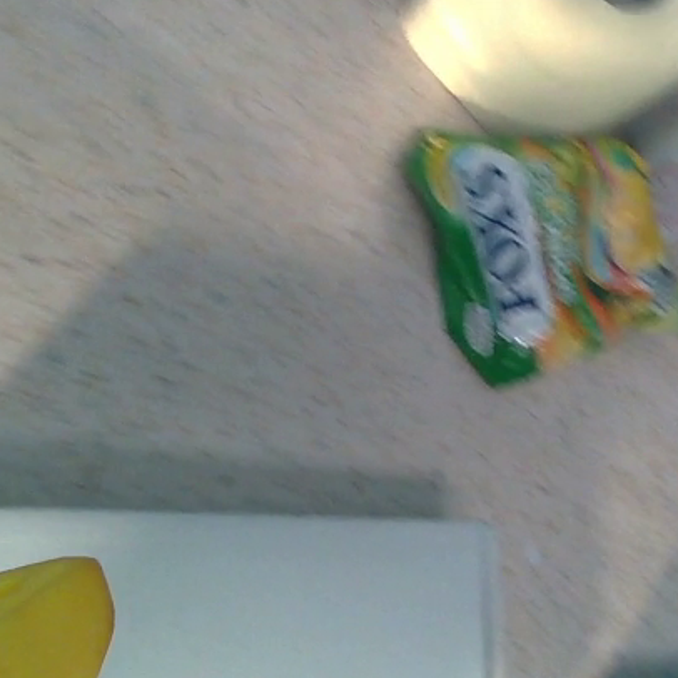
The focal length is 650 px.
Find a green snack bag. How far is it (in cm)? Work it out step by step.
Position in the image: (550, 244)
Edges: (521, 138), (579, 354)
Apparent size = sqrt((579 - 521)^2 + (354 - 138)^2) = 224 px
Actual size ≈ 11.3 cm
Distance from the camera = focal length * actual size / apparent size = 650 * 11.3 / 224 = 32.8 cm
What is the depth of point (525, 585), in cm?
30.1
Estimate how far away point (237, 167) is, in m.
0.273
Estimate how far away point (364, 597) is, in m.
0.222
